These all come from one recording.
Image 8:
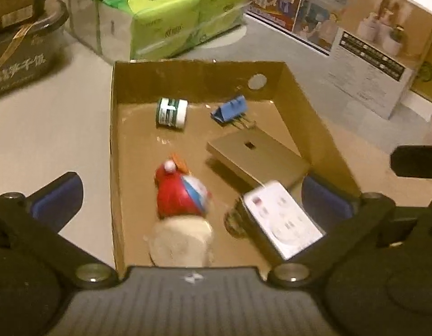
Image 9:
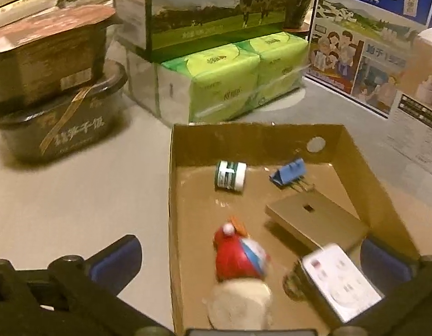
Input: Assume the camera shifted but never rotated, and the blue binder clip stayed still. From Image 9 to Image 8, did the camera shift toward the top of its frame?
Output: No
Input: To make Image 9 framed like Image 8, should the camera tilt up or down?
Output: Down
